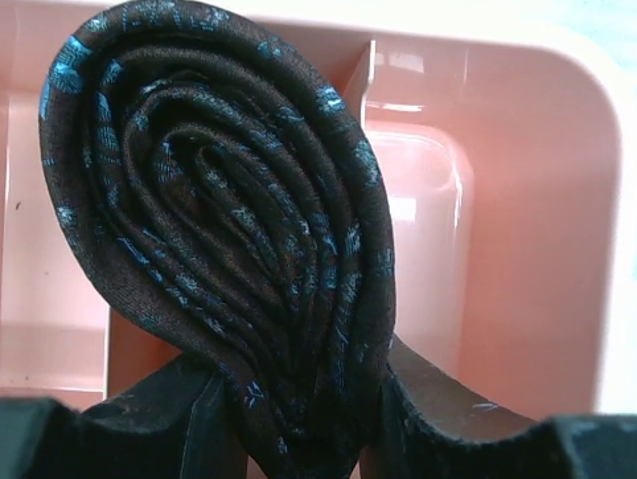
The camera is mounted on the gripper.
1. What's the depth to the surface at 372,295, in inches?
3.6
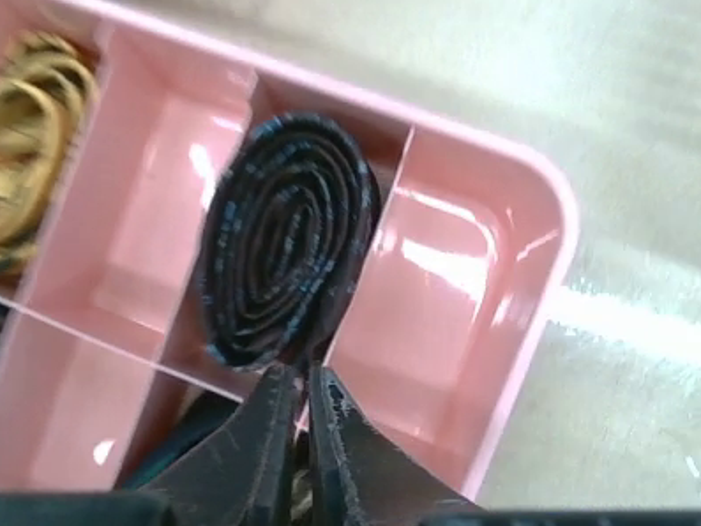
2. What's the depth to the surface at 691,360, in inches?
12.2
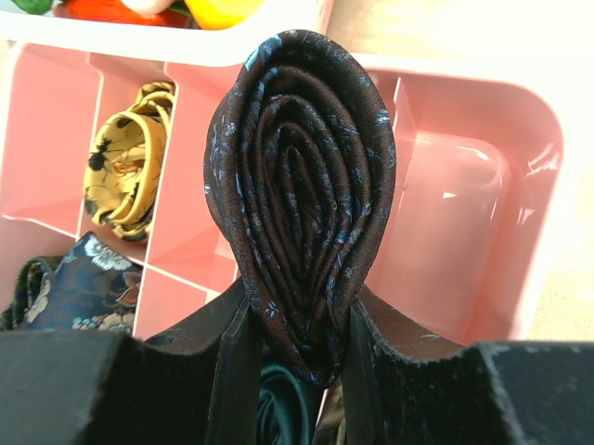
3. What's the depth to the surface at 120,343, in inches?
1.6
